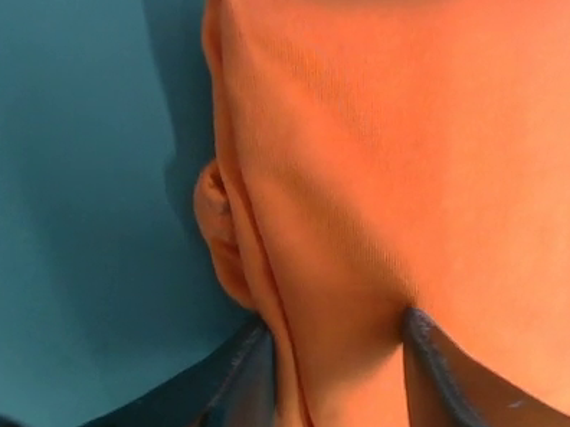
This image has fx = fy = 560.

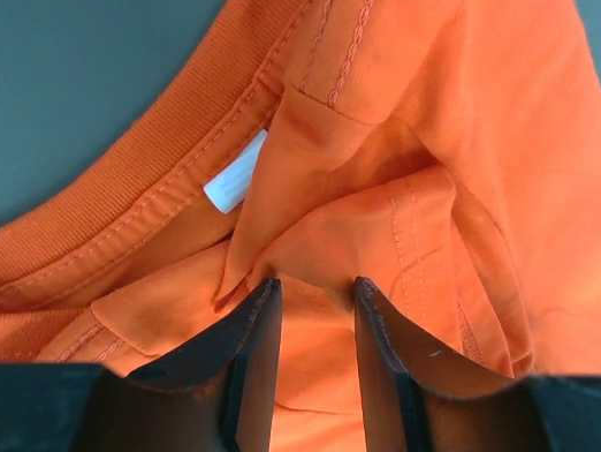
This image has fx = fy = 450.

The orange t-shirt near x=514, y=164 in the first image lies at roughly 14.9 centimeters from the camera.
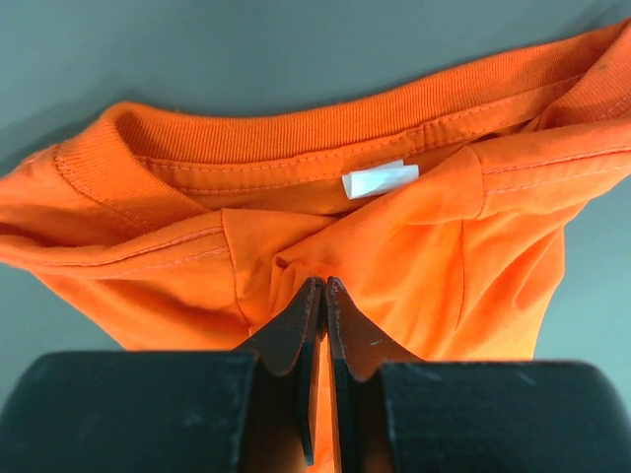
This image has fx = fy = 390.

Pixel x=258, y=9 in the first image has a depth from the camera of 11.0 centimeters.
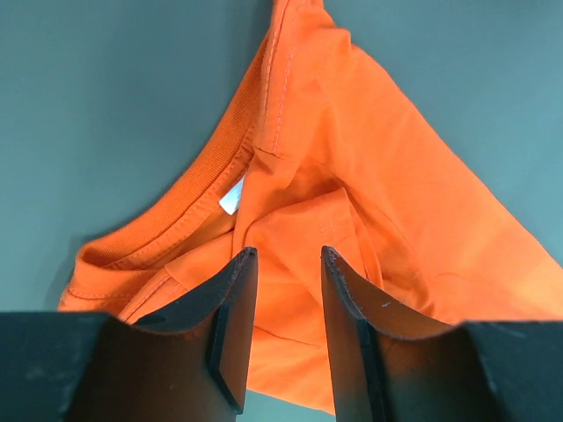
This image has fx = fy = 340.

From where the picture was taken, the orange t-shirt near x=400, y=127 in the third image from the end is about 13.6 centimeters away.
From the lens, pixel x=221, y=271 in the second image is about 14.4 centimeters away.
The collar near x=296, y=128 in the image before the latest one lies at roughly 13.1 centimeters from the camera.
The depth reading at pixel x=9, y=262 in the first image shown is 11.5 centimeters.
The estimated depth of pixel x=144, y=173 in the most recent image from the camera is 18.5 centimeters.
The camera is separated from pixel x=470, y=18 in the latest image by 21.0 centimeters.
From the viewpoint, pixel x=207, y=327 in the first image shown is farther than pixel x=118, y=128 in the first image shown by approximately 2.3 centimeters.
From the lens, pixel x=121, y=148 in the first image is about 12.0 centimeters away.
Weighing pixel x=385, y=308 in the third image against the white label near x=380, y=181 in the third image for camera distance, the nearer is the white label near x=380, y=181 in the third image.
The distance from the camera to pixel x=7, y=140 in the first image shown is 10.9 centimeters.
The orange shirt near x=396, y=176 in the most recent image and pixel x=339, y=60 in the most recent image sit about 8.0 centimeters from each other.
